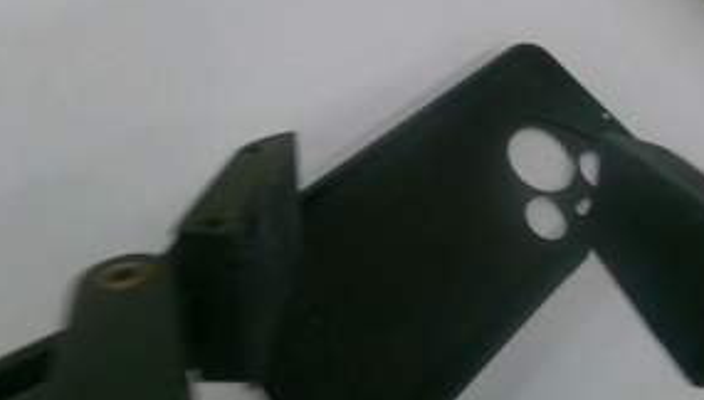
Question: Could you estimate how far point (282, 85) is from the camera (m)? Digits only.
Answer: 0.199

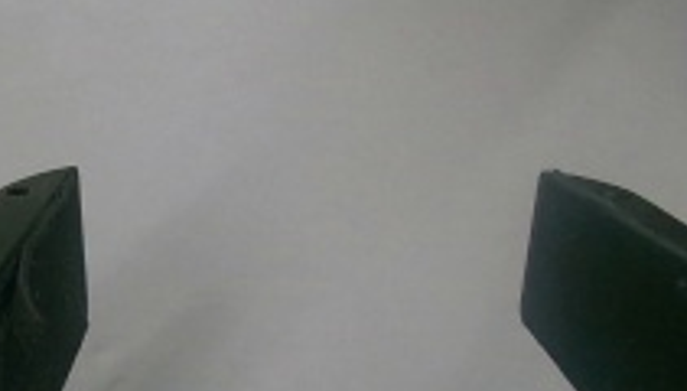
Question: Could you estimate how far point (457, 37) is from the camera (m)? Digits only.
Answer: 0.246

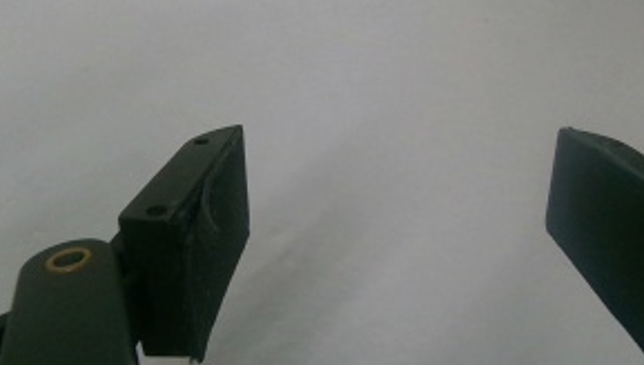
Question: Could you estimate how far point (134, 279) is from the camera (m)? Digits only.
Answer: 0.072

